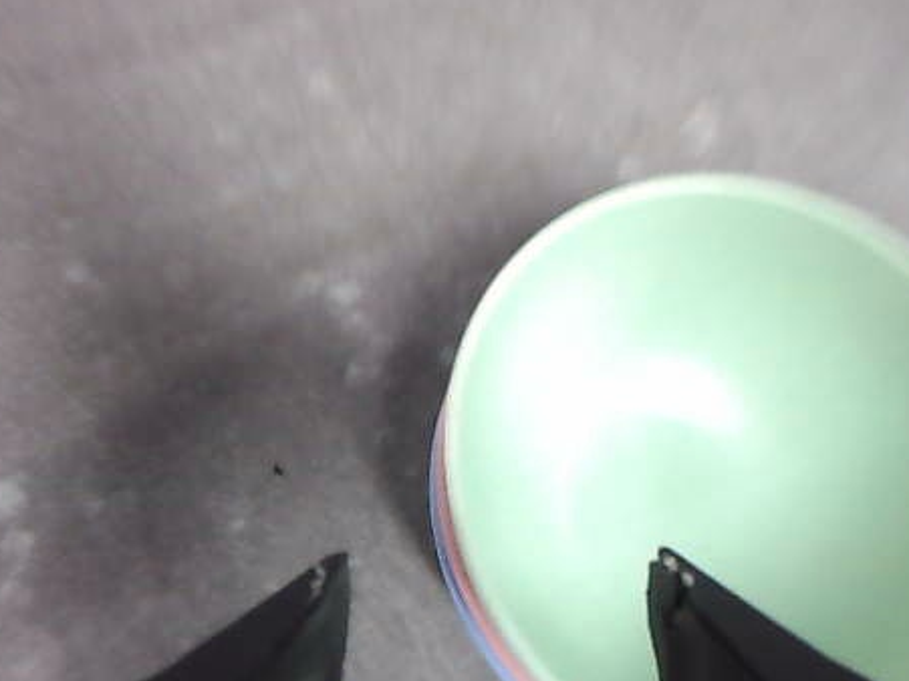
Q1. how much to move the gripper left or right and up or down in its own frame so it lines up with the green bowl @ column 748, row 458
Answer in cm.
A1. You'd move 8.1cm right and 5.3cm down.

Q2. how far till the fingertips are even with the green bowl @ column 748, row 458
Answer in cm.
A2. Looks like 16.1cm.

